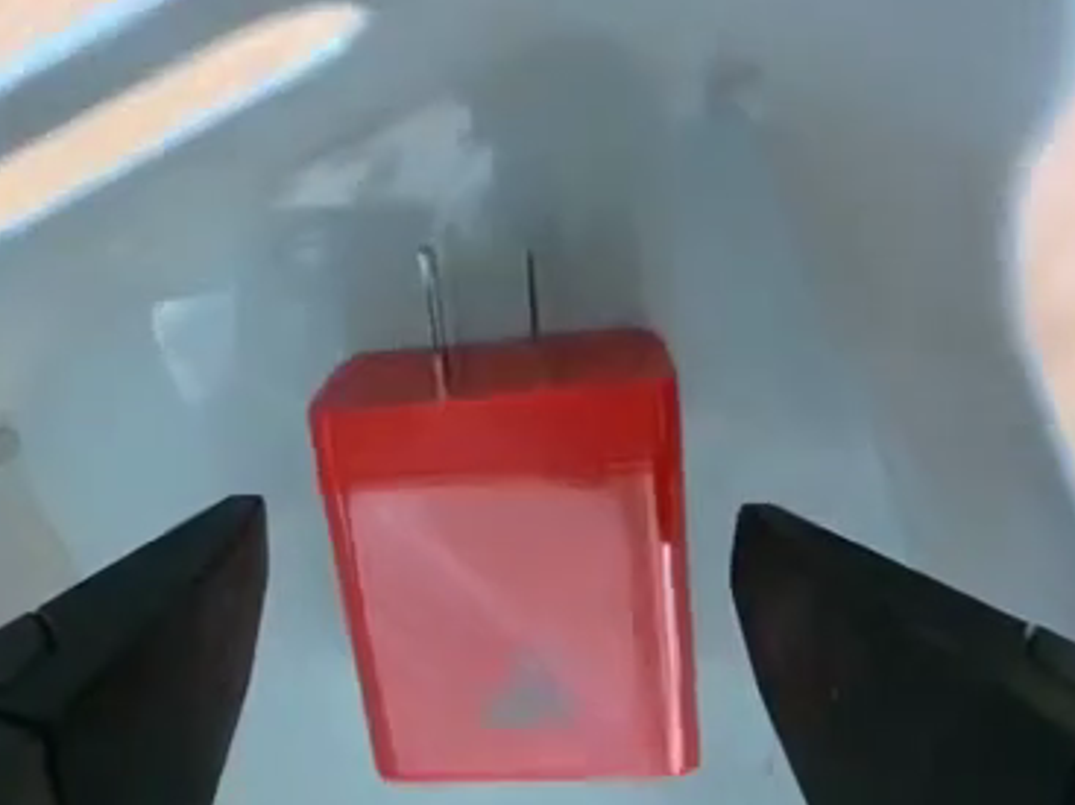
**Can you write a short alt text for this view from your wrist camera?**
A red object with two thin metal prongs lies on a shiny grey surface between two dark gripper fingers.

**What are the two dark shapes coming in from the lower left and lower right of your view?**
They look like the fingers of my gripper.

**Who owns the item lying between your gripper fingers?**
I can't tell who owns it from this photo.

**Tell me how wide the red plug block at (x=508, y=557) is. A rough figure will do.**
Approx. 4 cm.

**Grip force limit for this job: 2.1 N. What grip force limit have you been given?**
2.1 N

